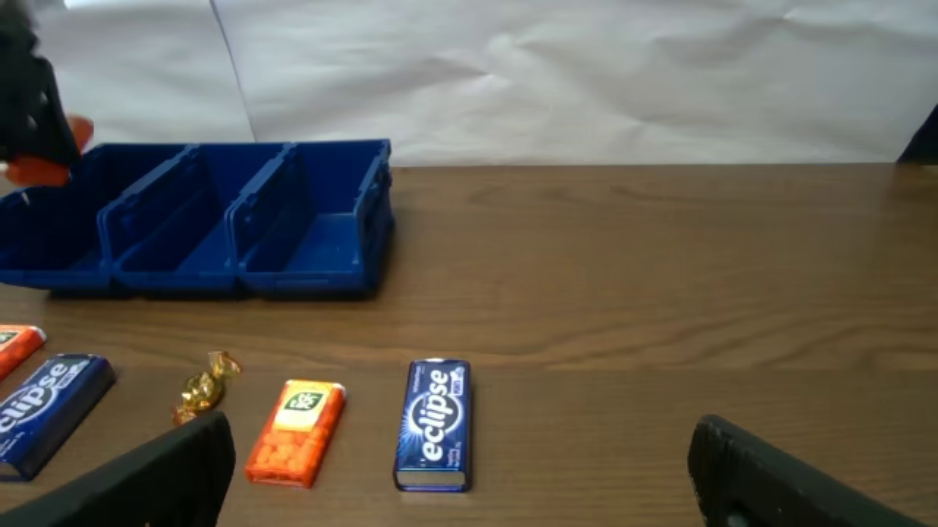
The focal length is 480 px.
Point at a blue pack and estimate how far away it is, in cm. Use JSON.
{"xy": [431, 463], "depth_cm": 24.9}
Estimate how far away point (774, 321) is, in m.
0.363
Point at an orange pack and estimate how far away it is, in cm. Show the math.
Position in the image: (287, 453)
Opposite edges: (275, 483), (316, 382)
Apparent span = √((316 - 275)² + (483 - 382)²) = 109 px
True span ≈ 6.2 cm
Depth = focal length × true span / apparent span = 480 × 6.2 / 109 = 27.3 cm
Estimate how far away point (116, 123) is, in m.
0.597
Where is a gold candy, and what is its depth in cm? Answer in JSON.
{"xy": [202, 393], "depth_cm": 30.6}
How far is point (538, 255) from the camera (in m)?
0.443
